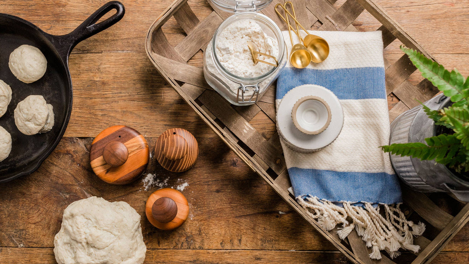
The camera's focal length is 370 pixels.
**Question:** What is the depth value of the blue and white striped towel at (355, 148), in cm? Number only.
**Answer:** 56.4

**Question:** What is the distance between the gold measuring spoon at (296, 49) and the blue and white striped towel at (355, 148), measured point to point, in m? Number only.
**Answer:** 0.177

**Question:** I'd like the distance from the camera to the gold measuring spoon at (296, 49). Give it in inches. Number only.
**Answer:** 22.5

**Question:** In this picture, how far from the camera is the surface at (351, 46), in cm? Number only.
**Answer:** 57.7

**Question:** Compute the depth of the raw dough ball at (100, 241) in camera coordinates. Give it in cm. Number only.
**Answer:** 55.3

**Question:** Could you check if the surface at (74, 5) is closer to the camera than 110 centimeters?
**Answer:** Yes

